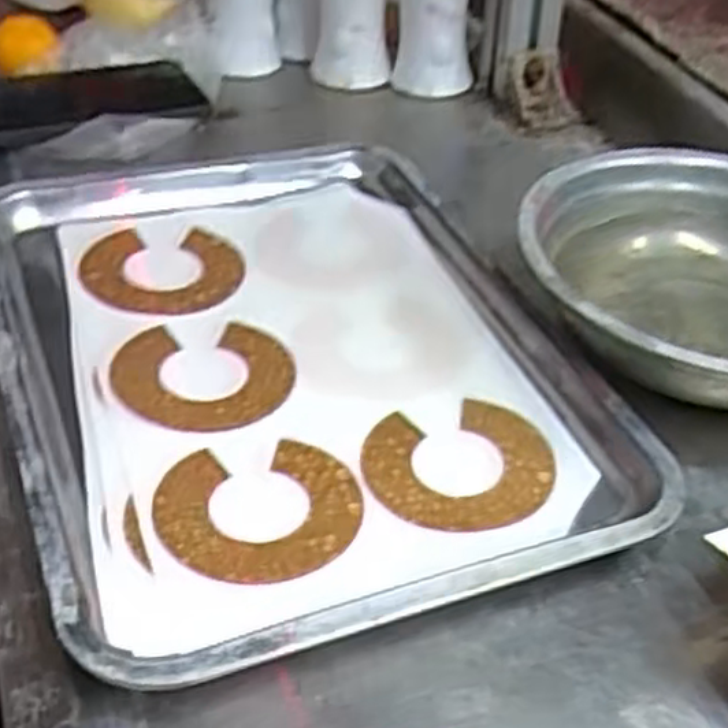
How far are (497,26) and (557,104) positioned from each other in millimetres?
69

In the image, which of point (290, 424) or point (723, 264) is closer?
point (290, 424)

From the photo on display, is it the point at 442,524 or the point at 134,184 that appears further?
the point at 134,184

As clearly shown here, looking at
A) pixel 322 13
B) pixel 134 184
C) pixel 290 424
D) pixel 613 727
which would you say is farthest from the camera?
pixel 322 13

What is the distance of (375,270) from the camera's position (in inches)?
21.54

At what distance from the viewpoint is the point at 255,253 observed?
0.571m

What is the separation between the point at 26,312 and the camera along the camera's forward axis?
50.7 cm

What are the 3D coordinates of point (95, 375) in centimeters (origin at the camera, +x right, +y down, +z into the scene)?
(-12.5, 0.6, 47.0)

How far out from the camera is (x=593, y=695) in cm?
34.7

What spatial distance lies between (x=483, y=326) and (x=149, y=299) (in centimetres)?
17.5

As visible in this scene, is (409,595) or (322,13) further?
(322,13)

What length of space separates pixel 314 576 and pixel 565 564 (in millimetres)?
98

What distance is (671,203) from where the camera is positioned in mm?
564

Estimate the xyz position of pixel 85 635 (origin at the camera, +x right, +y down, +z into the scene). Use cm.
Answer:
(-9.5, 9.3, 33.4)

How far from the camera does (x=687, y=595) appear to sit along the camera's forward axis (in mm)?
383

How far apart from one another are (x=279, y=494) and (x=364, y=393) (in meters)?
0.075

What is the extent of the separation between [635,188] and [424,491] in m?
0.246

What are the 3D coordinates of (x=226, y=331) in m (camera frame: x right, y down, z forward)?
(-0.069, -0.016, 0.507)

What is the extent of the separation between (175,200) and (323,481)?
243mm

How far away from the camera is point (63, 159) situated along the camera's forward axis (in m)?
0.640

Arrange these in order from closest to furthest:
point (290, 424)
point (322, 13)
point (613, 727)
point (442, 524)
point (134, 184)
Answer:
point (613, 727)
point (442, 524)
point (290, 424)
point (134, 184)
point (322, 13)

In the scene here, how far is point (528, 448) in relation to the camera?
0.444 m

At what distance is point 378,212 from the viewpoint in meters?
0.595
